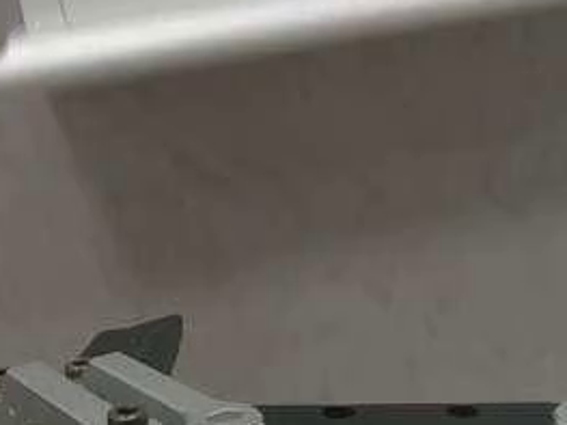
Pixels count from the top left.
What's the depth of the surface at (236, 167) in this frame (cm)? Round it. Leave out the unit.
47
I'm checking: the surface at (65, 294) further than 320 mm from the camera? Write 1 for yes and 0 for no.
1
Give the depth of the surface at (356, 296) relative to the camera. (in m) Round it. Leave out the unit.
0.49
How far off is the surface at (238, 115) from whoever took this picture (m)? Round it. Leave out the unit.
0.47
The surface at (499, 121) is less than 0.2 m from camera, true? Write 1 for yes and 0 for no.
0
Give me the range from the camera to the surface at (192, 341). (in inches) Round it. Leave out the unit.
19
